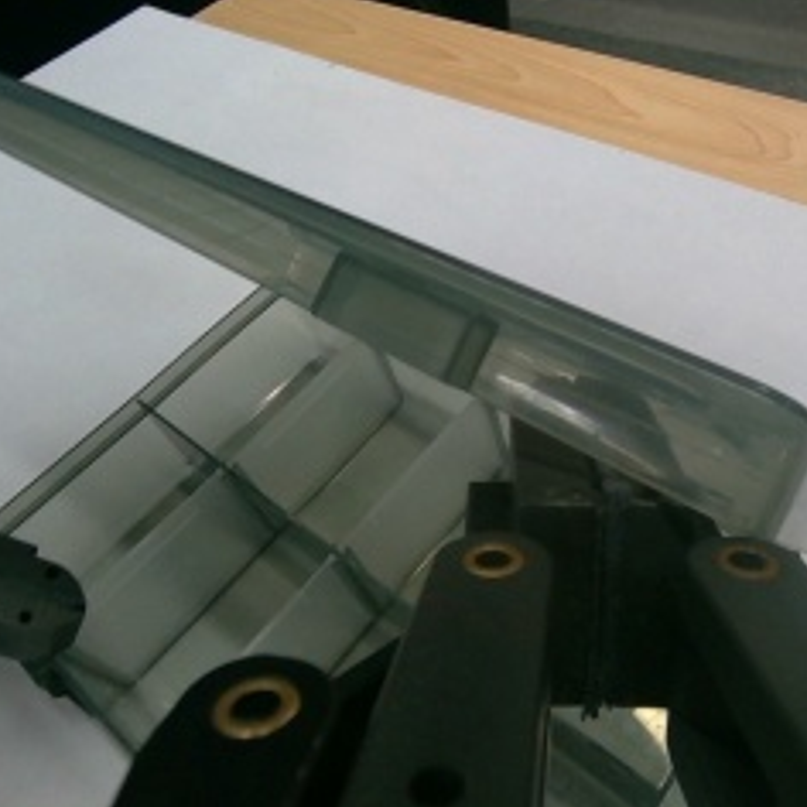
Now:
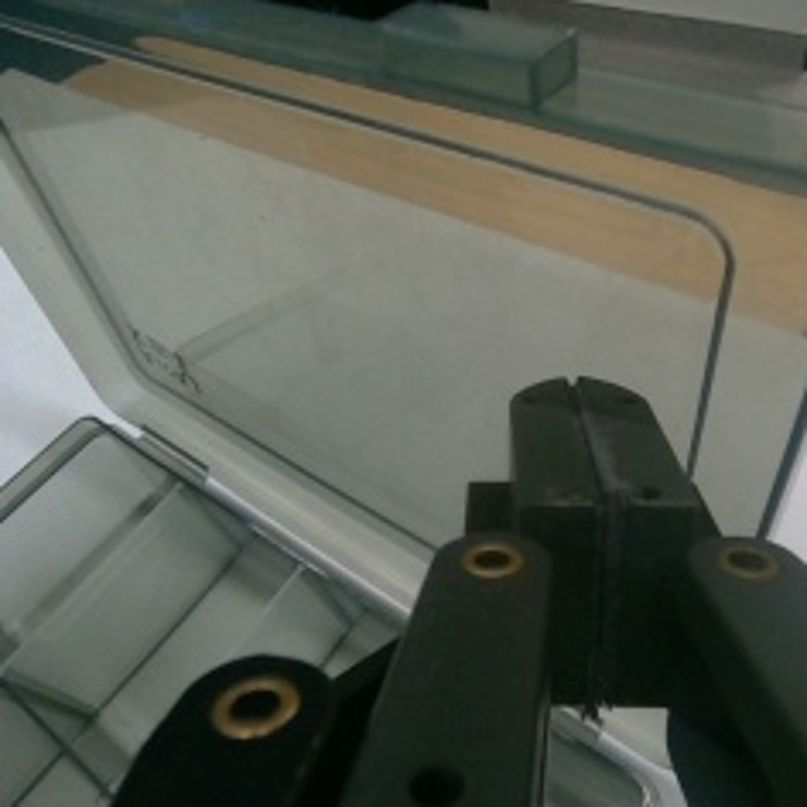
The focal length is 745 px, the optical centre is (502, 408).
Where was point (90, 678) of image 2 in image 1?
[284, 491]
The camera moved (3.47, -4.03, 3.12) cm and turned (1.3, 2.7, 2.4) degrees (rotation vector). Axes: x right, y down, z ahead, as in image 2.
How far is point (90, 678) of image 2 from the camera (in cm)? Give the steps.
Match in image 1: (284, 491)
Lens distortion: small
With the camera's turn undone = (284, 491) rotated by (-1.3, -2.7, -2.4) degrees = (249, 520)
Disparity in x = 249 - 90 = 159 px
Pixels from centre = 249 - 502 = -253 px
Depth = (focal length × move right - pixels from centre × move ahead) / disparity = (745 × 3.47 - (-253) × 3.12) / 159 = (2585.15 - (-789.36)) / 159 = 3374.51 / 159 = 21.2 cm
